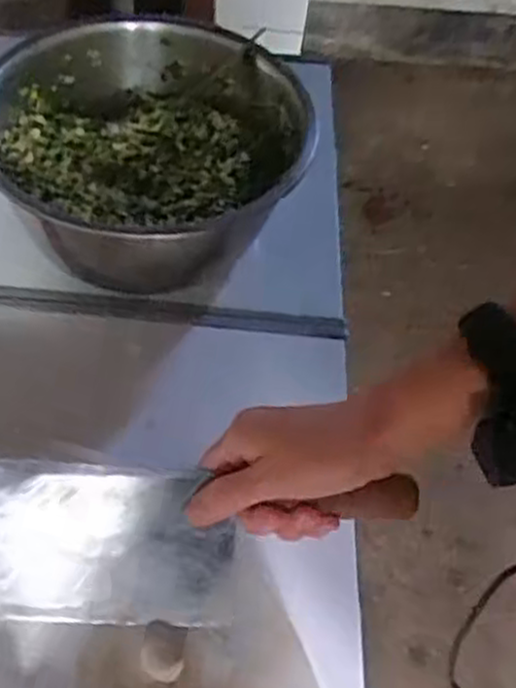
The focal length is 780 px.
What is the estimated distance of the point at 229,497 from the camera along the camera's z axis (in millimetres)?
449

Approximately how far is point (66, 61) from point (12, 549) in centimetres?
45.8

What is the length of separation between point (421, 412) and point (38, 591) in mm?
245

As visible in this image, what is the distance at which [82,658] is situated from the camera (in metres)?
0.441

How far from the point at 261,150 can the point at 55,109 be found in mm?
190

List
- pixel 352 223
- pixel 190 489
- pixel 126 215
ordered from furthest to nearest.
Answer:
1. pixel 352 223
2. pixel 126 215
3. pixel 190 489

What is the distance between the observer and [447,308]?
2.011 m

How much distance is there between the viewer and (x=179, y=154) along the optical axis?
67.1 cm

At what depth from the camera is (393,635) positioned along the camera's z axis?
1.360 m

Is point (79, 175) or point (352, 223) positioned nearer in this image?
point (79, 175)

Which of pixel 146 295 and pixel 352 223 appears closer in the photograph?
pixel 146 295

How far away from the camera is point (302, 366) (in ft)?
2.147

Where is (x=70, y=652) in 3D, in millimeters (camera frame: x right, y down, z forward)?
(-111, 184, 441)

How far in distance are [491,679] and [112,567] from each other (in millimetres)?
1120

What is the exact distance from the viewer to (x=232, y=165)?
656 mm

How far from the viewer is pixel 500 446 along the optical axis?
416mm

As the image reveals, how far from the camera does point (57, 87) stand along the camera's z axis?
2.364ft

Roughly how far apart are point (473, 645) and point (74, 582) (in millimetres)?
1121

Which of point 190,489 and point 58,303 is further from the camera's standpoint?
point 58,303

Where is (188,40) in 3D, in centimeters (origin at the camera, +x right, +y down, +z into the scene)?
(-6.6, -27.0, 71.5)

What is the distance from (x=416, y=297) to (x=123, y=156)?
1.416 m

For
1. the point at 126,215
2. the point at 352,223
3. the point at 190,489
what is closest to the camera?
the point at 190,489

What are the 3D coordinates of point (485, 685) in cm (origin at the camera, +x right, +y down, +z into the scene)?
(38.4, 58.7, 135.6)
